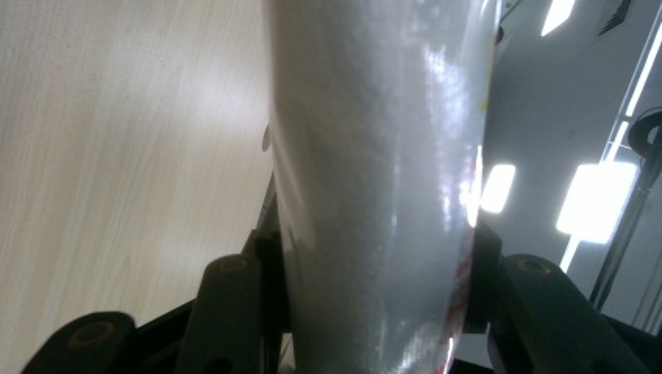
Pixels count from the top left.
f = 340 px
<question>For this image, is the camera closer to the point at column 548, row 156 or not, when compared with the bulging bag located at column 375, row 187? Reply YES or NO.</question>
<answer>NO.</answer>
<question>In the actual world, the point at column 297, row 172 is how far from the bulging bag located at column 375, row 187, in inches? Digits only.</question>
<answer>0.6</answer>
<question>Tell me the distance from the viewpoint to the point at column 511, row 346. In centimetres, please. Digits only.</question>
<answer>6.6</answer>
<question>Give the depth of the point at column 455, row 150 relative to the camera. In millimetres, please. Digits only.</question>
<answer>63</answer>
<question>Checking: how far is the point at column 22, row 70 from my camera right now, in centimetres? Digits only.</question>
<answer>14.1</answer>
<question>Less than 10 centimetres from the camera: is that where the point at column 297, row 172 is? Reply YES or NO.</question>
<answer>YES.</answer>
